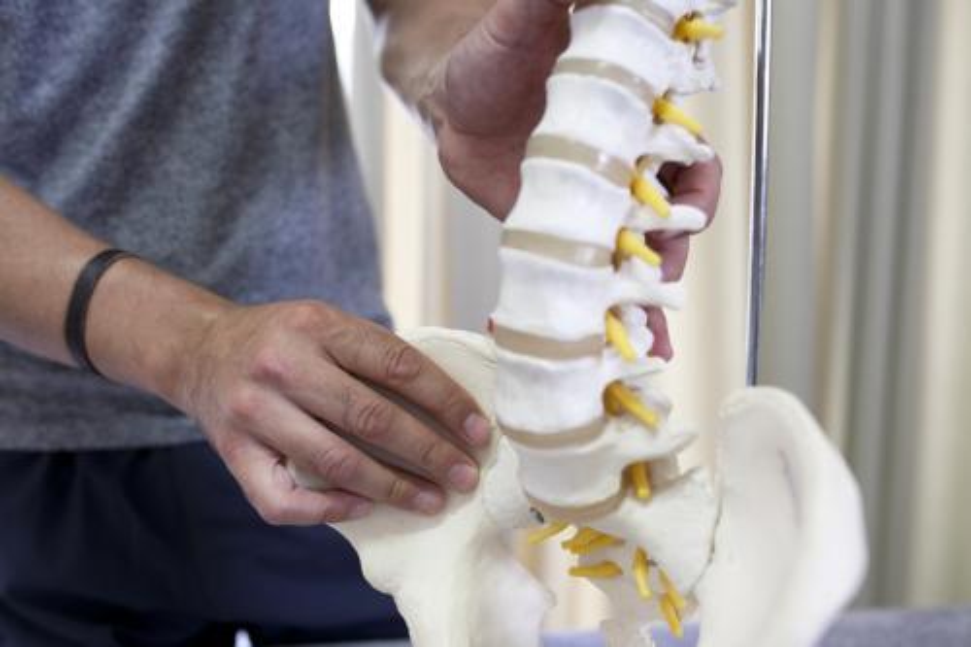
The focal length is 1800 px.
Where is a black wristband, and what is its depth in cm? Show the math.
Pixel: (82, 304)
Opposite edges: (74, 360), (105, 249)
Size in the image = sqrt((105 - 74)^2 + (360 - 249)^2) = 115 px
Physical size: about 6.1 cm
Distance from the camera = focal length * physical size / size in the image = 1800 * 6.1 / 115 = 95.5 cm
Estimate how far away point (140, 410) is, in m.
1.182
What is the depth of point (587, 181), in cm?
74.8
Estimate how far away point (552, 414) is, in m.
0.765
